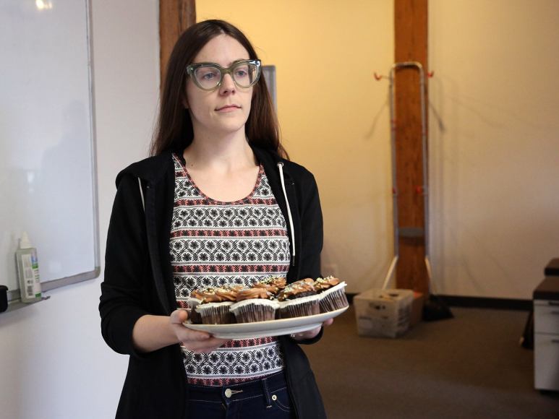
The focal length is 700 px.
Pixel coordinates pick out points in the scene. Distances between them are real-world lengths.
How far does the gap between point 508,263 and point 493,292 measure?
0.31 meters

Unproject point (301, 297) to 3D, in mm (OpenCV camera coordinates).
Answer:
(38, 157, 1244)

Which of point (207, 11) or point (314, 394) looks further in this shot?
point (207, 11)

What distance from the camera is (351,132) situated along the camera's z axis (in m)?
6.92

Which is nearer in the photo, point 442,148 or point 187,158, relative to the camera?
point 187,158

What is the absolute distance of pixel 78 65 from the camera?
2317mm

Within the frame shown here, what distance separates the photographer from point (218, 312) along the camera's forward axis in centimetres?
119

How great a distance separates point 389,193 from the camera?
6.85 meters

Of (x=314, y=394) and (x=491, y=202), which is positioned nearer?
(x=314, y=394)

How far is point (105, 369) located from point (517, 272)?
4.77 m

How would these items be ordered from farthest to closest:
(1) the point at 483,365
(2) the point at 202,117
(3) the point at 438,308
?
(3) the point at 438,308 → (1) the point at 483,365 → (2) the point at 202,117

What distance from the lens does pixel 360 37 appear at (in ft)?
22.3

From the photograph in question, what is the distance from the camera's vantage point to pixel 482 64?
6.42m

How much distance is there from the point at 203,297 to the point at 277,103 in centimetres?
586

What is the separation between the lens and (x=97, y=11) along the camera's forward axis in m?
2.48

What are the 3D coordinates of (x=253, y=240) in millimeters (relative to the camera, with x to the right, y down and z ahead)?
(-53, 64, 1421)

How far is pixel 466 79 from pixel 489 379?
10.2 ft

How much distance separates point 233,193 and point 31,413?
42.9 inches

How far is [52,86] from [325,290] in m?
1.29

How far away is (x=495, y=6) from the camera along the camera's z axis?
633cm

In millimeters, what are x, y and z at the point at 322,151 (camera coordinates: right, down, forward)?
(433, -582, 7039)

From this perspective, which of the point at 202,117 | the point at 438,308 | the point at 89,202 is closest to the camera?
the point at 202,117

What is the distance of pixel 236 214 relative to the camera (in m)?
1.44
